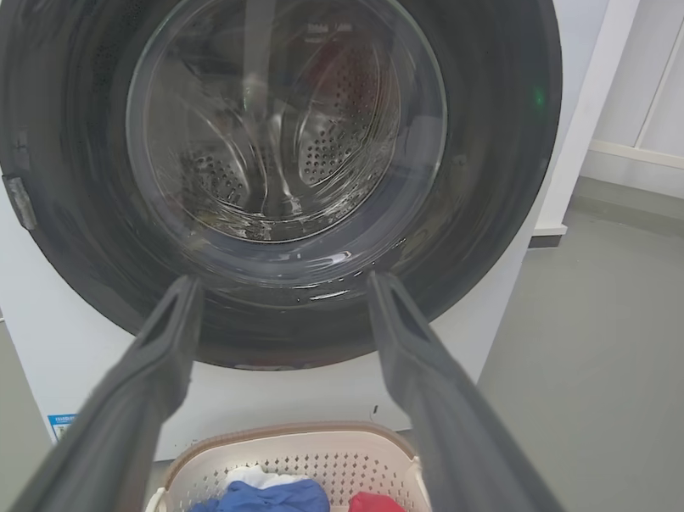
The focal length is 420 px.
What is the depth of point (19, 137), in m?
0.327
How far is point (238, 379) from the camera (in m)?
0.538
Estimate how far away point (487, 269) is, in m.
0.454
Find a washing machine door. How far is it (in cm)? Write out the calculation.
Position in the image: (493, 134)
Opposite edges: (1, 167), (546, 167)
Apparent size = 546 - 1 = 545 px
Real size ≈ 49.0 cm
Distance = focal length · real size / apparent size = 420 · 49.0 / 545 = 37.8 cm
